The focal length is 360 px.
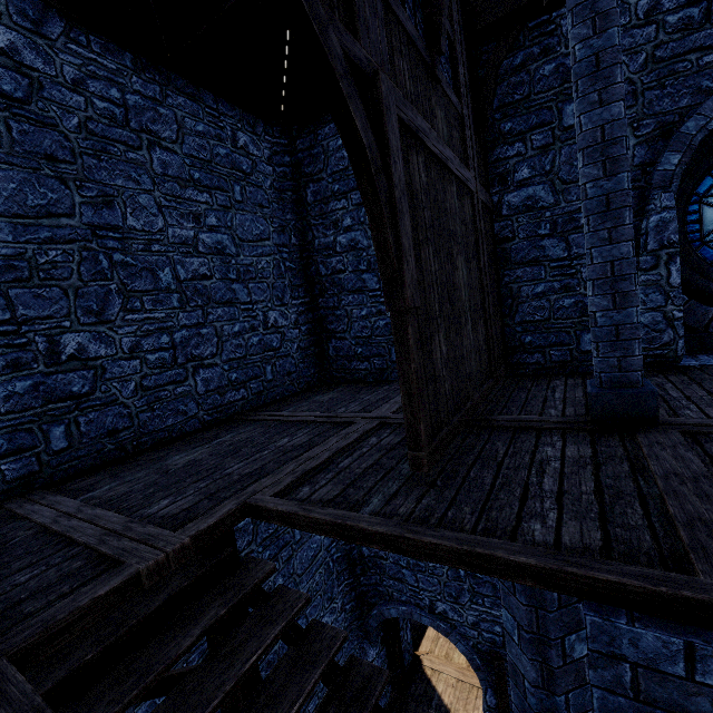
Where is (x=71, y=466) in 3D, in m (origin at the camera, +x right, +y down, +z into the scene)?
(-3.51, 1.35, 4.39)

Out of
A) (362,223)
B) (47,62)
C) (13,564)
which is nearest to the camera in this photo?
(13,564)

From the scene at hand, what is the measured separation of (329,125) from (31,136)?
5.33 metres

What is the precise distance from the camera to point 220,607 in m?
2.64

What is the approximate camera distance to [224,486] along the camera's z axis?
11.4ft

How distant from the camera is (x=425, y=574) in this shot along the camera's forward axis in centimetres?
823

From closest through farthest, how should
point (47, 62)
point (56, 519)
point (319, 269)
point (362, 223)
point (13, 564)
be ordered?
point (13, 564) < point (56, 519) < point (47, 62) < point (362, 223) < point (319, 269)

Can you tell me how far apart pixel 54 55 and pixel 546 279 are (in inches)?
302

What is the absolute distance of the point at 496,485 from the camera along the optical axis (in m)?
2.73

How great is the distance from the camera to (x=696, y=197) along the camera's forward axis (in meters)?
5.80

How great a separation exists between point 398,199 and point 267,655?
8193 mm

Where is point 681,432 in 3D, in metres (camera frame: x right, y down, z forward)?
(2.88, 0.68, 3.17)

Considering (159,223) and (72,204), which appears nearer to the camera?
(72,204)

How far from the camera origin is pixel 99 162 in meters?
4.89

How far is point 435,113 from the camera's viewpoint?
12.5ft

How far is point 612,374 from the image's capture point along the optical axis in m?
3.50

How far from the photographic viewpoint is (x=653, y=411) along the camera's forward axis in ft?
10.9

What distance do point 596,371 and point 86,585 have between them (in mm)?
4518

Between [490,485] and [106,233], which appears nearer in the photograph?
[490,485]

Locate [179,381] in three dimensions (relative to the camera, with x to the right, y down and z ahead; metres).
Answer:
(-2.79, 0.40, 5.64)

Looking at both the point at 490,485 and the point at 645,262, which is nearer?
the point at 490,485

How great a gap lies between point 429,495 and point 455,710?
1126cm

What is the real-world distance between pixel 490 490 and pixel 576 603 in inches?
30.9
